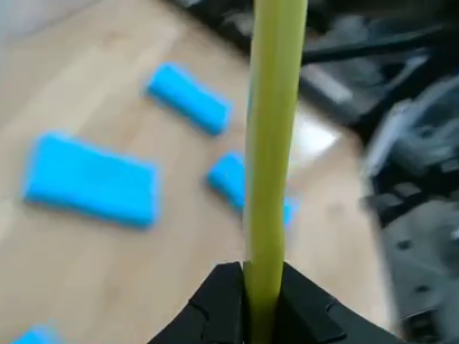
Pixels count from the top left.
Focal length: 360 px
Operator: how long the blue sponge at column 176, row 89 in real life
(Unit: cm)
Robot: around 10.8 centimeters
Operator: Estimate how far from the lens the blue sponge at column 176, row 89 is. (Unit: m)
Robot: around 0.441 meters
